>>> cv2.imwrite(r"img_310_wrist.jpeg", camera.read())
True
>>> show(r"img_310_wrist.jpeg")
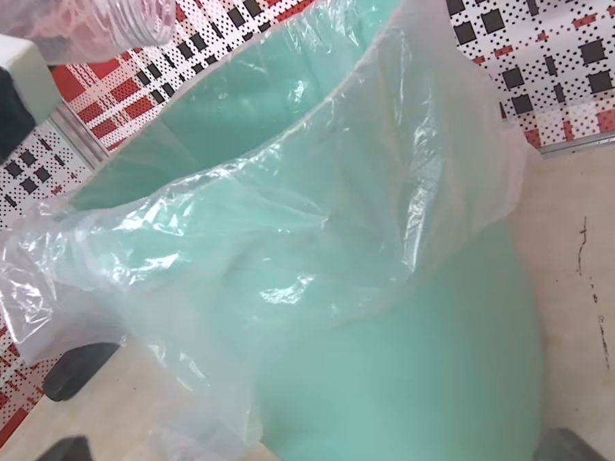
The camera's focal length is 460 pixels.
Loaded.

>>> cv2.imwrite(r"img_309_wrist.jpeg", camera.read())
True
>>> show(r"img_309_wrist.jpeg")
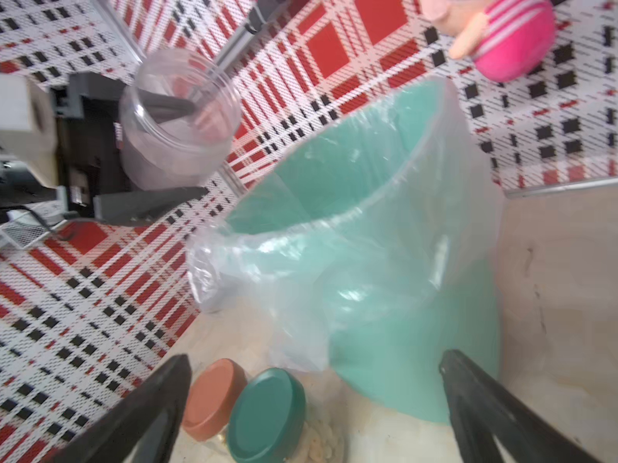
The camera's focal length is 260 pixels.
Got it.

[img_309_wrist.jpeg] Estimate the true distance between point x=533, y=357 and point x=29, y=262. 36 inches
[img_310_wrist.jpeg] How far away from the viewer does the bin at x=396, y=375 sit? Maybe 8 inches.
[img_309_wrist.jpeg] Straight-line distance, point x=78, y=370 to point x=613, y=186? They're about 43 inches apart.
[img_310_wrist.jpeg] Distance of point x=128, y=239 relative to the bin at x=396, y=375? Somewhere around 5 inches.
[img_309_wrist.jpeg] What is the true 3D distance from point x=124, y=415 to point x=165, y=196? Looks like 8 inches.
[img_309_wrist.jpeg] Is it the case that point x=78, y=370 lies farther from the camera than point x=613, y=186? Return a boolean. true
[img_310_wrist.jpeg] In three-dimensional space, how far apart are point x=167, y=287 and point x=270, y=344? Roughly 2 inches in a straight line.
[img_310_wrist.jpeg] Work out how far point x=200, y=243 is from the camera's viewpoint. 6 inches, roughly.
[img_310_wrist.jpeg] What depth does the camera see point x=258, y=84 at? Close to 14 inches.
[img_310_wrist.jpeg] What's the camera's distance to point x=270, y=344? Depth: 8 inches.
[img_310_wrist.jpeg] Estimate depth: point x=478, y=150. 8 inches or so.
